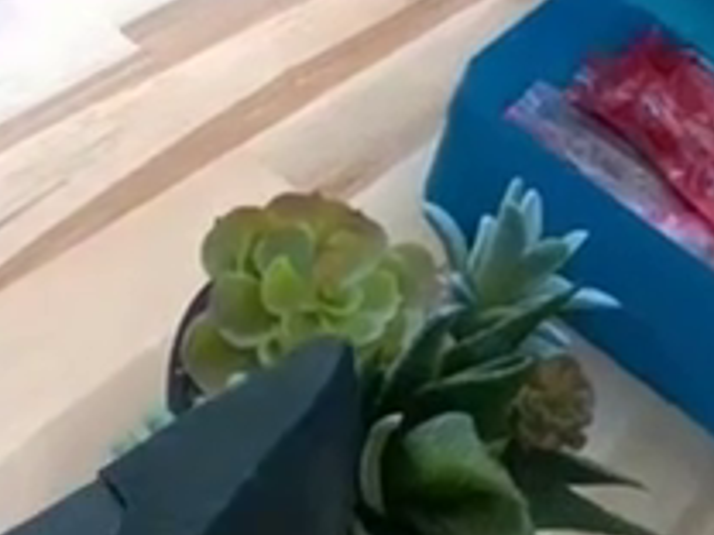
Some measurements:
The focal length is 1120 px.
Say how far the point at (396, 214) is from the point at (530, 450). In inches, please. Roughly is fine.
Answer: 7
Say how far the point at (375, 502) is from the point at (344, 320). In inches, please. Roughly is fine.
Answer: 2
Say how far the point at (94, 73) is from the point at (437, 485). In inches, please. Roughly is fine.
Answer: 10
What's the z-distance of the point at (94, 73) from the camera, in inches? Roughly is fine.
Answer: 17
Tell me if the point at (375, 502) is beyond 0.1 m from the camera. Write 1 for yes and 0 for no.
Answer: 1
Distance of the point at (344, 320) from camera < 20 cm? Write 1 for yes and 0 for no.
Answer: 0
